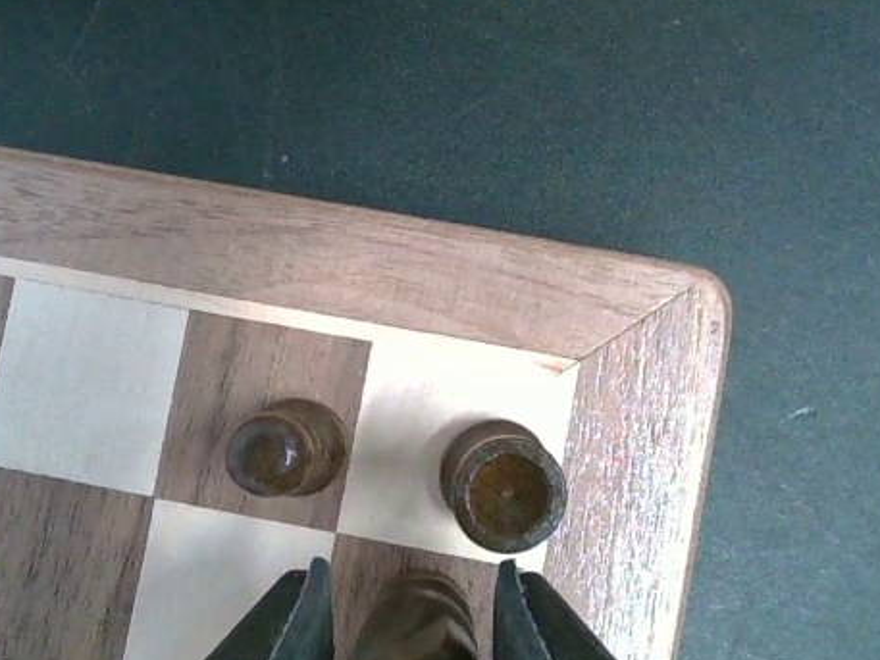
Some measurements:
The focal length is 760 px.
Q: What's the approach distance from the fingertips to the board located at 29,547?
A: Approx. 2.2 centimetres.
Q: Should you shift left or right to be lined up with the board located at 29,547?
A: left
